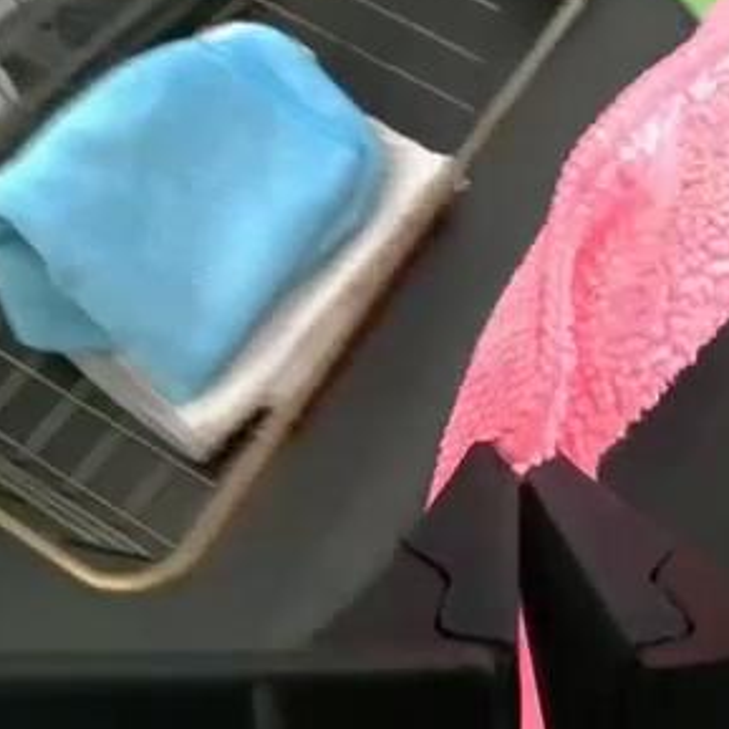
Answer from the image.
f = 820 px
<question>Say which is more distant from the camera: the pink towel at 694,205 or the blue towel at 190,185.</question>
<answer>The blue towel</answer>
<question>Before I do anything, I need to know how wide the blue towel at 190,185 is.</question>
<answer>0.11 m</answer>
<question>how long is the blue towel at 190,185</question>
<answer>0.17 m</answer>
